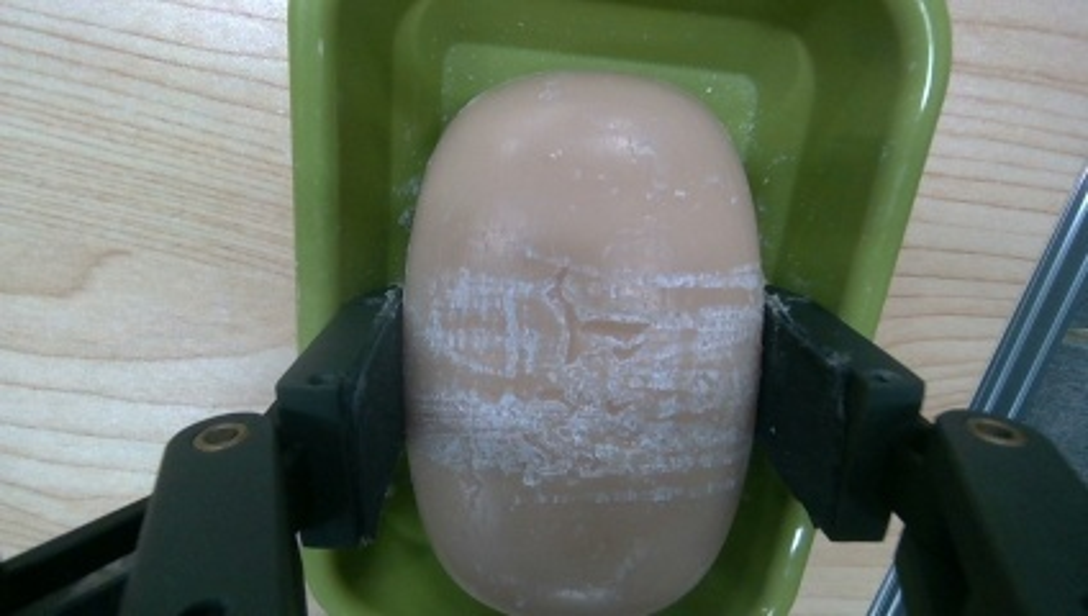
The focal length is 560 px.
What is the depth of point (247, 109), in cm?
11.2
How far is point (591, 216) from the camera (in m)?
0.070
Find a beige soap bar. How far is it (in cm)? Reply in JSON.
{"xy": [583, 286], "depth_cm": 7.1}
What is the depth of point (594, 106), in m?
0.071
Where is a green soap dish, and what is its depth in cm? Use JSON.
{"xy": [817, 75], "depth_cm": 10.2}
